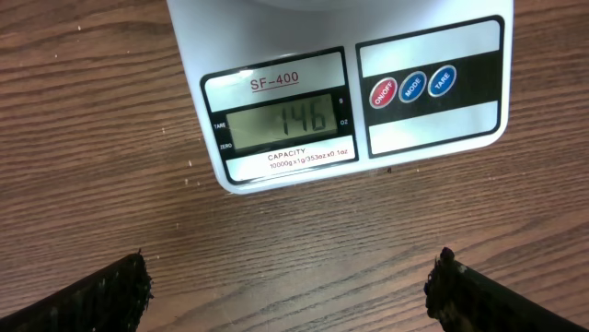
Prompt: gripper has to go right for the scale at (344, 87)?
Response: yes

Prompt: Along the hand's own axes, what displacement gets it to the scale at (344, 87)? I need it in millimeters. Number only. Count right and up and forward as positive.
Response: 24, 43, 74

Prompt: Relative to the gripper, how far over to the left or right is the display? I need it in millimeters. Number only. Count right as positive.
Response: 4

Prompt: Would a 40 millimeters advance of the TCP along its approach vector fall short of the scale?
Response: yes

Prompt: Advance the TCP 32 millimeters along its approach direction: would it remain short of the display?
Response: yes

